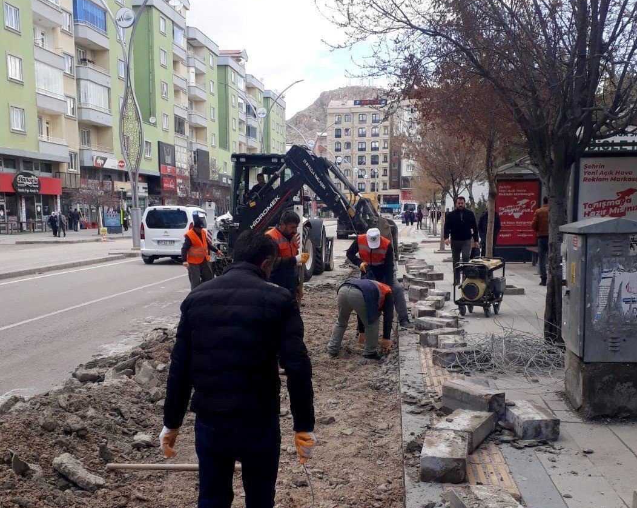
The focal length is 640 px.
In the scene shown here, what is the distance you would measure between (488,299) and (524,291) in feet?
9.50

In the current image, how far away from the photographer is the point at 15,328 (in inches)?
382

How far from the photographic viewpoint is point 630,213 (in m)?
10.7

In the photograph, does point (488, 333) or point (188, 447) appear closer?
point (188, 447)

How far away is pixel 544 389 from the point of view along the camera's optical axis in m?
5.87

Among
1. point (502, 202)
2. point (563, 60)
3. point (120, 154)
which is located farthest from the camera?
point (120, 154)

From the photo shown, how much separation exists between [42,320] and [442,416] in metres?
7.59

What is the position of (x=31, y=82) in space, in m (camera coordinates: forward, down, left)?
(40.38, -10.65, 17.85)

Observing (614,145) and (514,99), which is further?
(614,145)

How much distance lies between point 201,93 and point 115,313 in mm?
60595

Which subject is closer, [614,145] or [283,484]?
[283,484]

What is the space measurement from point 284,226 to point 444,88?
271 centimetres

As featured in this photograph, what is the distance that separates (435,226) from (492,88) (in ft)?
124

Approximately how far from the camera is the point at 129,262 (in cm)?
2193

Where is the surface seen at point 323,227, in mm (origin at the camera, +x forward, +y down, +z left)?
(16296, -667, -116)

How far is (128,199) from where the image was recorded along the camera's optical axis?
2141 inches

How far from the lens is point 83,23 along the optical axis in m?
46.1

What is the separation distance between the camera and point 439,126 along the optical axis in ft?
31.9

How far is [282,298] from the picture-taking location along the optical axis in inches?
115

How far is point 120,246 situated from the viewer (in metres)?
30.8

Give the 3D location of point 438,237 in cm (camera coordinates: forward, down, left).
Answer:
(3796, -95, -709)

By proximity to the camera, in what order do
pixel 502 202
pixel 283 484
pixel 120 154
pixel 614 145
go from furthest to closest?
pixel 120 154 → pixel 502 202 → pixel 614 145 → pixel 283 484

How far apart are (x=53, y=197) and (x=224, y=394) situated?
4539cm
